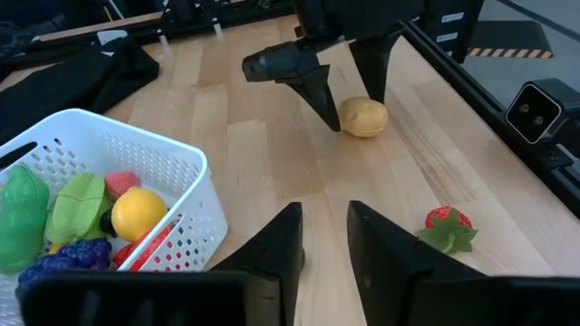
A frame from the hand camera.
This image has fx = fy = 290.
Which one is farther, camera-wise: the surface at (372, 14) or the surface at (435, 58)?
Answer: The surface at (435, 58), it's more distant.
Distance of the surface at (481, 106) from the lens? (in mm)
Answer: The surface at (481, 106) sits about 323 mm away.
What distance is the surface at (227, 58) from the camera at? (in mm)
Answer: I'd estimate 485 mm.
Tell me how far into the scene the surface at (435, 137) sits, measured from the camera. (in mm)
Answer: Approximately 304 mm.
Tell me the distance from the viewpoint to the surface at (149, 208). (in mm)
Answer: Maybe 239 mm.
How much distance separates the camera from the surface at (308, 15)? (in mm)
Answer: About 250 mm.
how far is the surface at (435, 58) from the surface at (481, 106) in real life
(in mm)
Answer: About 114 mm.
